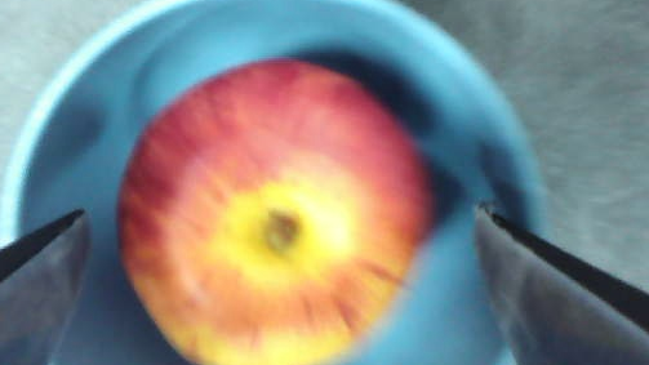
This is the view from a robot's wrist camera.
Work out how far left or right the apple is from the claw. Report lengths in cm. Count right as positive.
-0.3

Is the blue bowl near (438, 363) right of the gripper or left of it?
right

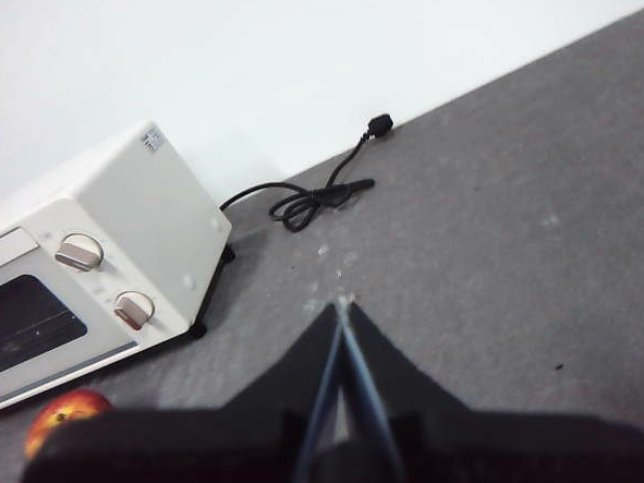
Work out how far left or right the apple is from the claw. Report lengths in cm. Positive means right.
-22.5

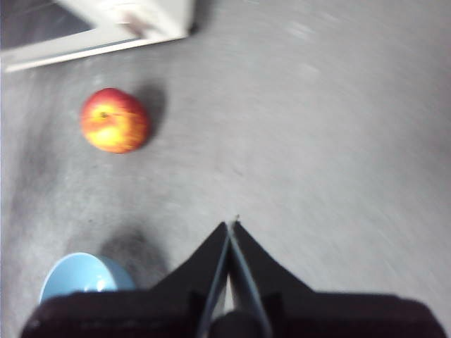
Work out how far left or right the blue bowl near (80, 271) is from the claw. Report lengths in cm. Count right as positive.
-17.3

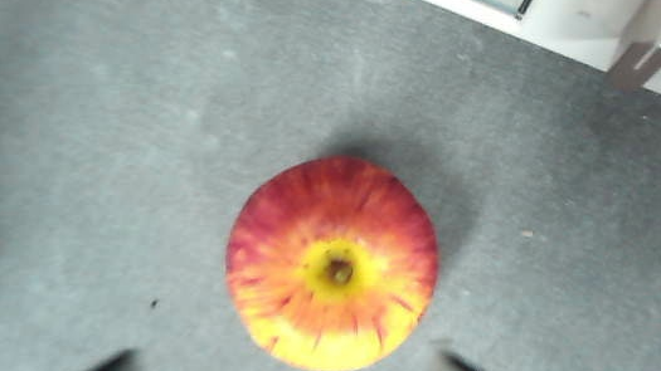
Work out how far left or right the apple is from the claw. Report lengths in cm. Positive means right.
+1.3

